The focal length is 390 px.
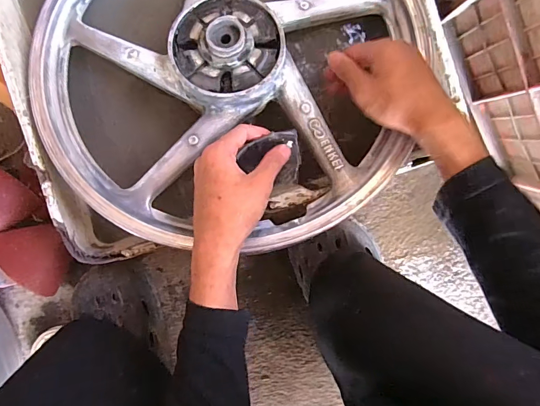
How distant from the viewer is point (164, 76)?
1.379ft

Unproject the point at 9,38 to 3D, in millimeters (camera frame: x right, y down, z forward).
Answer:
(-300, -189, 404)

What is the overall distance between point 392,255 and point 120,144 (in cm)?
41.0

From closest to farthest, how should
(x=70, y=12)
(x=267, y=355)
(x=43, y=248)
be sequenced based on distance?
(x=70, y=12) < (x=43, y=248) < (x=267, y=355)

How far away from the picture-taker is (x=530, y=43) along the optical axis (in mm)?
415

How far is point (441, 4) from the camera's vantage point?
20.63 inches

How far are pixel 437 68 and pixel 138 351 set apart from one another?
476 mm

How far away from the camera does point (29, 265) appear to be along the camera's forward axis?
1.557 feet

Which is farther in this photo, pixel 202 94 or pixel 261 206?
pixel 202 94

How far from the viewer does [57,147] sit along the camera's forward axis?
389 mm

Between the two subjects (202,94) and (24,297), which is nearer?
(202,94)

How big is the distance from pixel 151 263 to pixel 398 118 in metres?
0.380

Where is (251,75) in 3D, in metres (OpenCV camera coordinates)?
(-0.021, -0.136, 0.403)

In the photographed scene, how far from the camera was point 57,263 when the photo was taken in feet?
1.663

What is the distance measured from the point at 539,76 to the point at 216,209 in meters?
0.356

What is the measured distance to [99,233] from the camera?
48.5 cm

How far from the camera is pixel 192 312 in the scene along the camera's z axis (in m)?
0.337

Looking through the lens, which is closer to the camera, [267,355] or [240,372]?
[240,372]

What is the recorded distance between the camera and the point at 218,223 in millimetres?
335

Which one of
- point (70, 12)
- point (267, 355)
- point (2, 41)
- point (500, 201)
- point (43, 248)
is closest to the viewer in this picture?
point (500, 201)

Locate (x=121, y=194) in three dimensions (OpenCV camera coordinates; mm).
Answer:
(-161, -10, 402)

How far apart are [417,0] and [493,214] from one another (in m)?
0.250

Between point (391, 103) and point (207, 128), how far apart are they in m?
0.186
